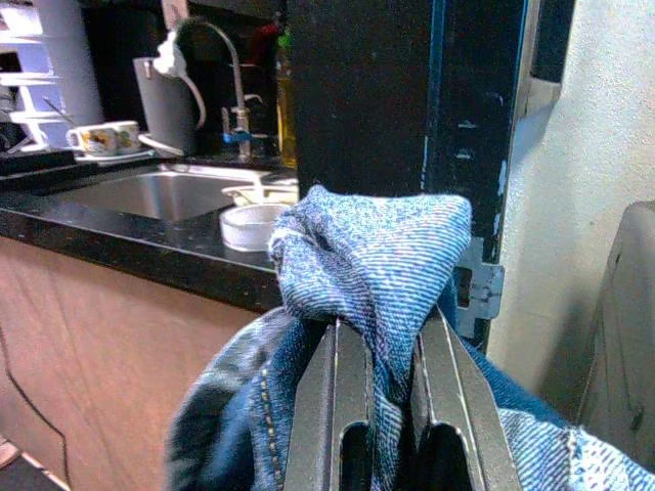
Operator: Give the depth of the cloth @ (373, 266) relative to the camera. Don't guess: give 'NOT_FOUND' if it isn't shown.
Robot: Roughly 81 millimeters.
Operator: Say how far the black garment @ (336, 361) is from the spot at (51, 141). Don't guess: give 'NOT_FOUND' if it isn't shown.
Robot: NOT_FOUND
Operator: Is the spot at (576, 450) farther from the camera than the spot at (459, 58)? True or false?
Robot: False
Operator: How much distance separates the camera from the spot at (225, 376)?
Robot: 124 millimeters, roughly.
